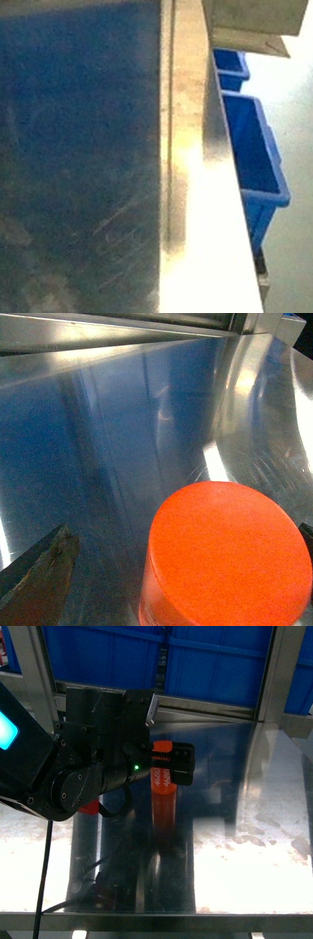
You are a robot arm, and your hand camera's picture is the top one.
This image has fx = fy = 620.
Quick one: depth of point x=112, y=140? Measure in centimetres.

49.7

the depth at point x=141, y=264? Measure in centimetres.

38.8

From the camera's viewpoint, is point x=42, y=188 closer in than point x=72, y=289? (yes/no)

No.

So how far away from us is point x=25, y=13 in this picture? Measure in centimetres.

70.6

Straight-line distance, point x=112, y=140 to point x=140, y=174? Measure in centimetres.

5.1

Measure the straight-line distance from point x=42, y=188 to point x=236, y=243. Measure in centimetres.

14.3

